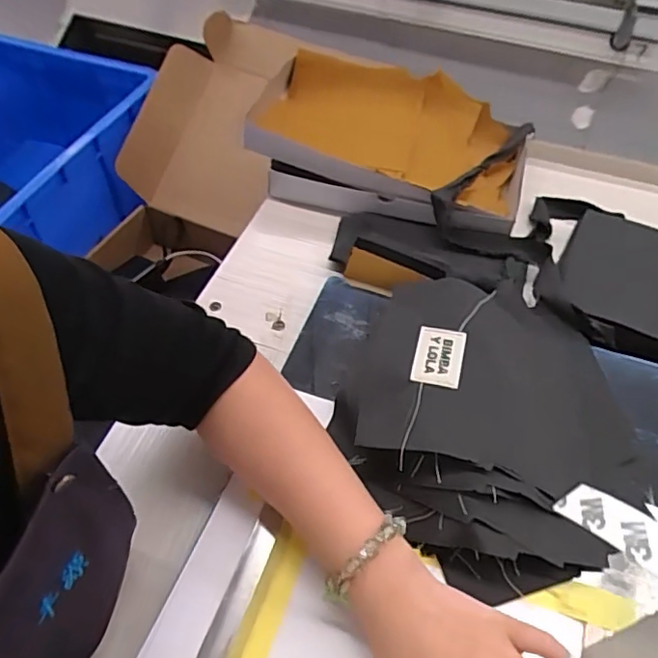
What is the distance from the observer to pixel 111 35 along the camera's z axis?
3.584ft

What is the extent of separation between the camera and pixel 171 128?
866 millimetres

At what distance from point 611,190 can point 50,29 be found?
3.597ft

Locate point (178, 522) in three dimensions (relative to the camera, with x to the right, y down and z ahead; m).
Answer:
(-0.115, 0.148, 0.433)

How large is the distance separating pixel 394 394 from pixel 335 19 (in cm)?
83.9

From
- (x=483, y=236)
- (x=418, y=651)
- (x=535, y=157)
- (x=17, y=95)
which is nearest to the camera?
(x=418, y=651)

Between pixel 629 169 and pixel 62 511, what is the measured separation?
71.3 cm

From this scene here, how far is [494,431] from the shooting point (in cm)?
39.2

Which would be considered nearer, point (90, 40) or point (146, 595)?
point (146, 595)

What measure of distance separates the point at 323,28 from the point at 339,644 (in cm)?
97.1

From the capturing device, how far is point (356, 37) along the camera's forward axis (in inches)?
39.78

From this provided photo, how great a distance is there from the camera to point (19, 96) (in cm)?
101.7

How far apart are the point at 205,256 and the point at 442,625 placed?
2.233ft

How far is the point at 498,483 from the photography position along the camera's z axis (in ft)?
1.248

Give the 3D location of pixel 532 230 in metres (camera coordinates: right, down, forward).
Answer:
(0.225, -0.110, 0.629)

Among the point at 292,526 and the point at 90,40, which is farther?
the point at 90,40

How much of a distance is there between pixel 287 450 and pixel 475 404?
0.449 feet

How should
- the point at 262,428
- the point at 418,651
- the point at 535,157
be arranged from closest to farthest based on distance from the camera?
the point at 418,651
the point at 262,428
the point at 535,157

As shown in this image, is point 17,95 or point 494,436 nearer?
point 494,436

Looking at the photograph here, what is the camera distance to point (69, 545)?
1.028 ft

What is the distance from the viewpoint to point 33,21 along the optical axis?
113.8 cm

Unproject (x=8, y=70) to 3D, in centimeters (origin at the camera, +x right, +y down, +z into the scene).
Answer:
(-55.5, -44.6, 98.0)

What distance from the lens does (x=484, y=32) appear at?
101.6 cm
